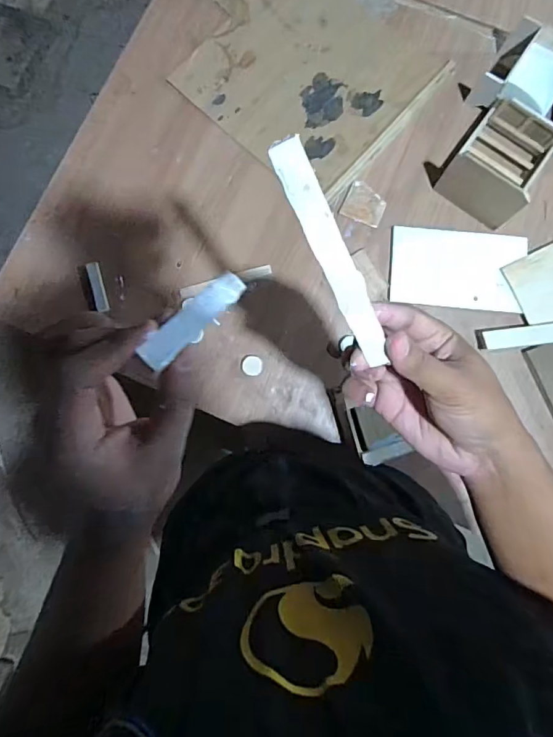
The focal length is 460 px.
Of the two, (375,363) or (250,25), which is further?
(250,25)

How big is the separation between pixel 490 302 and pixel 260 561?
52.5 cm

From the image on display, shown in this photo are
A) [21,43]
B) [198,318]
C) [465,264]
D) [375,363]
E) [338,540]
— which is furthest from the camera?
[21,43]

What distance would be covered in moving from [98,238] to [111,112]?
21.6 cm

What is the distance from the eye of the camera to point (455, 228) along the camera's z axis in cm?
70.2

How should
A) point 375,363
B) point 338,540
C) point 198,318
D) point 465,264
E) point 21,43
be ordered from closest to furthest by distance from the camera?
point 198,318 → point 375,363 → point 338,540 → point 465,264 → point 21,43

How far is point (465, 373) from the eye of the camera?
29.7 centimetres

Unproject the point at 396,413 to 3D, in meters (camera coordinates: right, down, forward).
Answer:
(0.088, 0.029, 0.339)

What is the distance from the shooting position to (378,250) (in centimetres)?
70.5

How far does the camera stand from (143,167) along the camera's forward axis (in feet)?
2.356

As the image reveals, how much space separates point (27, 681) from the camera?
32.1cm

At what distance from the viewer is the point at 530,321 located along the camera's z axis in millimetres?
686

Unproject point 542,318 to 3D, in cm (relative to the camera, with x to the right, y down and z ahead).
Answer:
(40.6, -8.2, 68.3)

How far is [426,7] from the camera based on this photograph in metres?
0.704

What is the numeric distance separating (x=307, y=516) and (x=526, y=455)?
190 millimetres

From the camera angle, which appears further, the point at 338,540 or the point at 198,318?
the point at 338,540

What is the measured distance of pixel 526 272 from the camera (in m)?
0.686

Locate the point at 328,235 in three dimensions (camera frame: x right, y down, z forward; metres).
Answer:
(0.028, -0.073, 0.238)

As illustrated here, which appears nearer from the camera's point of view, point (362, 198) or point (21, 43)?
point (362, 198)

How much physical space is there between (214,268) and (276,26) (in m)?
0.437

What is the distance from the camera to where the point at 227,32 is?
0.710 meters

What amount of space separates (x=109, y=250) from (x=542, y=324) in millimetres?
677

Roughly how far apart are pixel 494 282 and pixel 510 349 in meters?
0.104
